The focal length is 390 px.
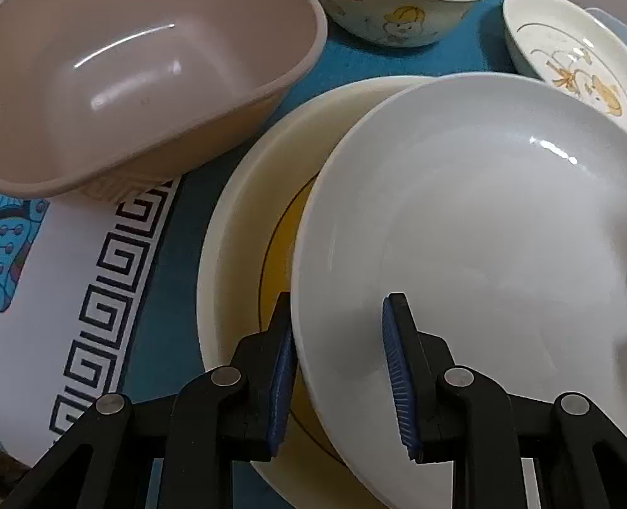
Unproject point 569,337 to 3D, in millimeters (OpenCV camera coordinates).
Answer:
(108, 39, 137)

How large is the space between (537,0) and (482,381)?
32.2cm

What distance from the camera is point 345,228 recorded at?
5.13 inches

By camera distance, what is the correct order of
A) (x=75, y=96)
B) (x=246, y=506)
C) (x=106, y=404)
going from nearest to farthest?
(x=106, y=404)
(x=246, y=506)
(x=75, y=96)

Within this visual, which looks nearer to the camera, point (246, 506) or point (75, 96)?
point (246, 506)

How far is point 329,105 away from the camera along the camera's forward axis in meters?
0.163

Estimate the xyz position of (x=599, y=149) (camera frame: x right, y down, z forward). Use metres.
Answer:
(0.137, -0.047, 0.144)

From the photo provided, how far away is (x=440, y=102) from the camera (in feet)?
0.450

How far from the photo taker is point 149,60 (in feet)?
0.648

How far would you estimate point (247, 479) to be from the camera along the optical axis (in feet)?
0.452

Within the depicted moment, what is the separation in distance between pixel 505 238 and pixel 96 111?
8.73 inches

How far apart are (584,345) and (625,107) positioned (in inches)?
9.31

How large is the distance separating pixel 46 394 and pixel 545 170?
24.9cm

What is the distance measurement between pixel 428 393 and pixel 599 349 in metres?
0.118

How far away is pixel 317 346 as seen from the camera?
0.105m

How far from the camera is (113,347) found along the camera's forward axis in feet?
0.491

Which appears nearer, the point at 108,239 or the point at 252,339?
the point at 252,339

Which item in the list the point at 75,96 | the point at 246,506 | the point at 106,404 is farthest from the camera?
the point at 75,96

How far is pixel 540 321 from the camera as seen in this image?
0.140 m

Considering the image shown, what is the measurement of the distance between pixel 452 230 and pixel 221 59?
16.1 cm

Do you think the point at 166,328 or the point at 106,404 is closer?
the point at 106,404

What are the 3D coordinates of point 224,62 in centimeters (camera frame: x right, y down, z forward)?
(-5.3, -10.9, 20.1)

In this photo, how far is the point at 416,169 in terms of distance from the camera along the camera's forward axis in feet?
0.476
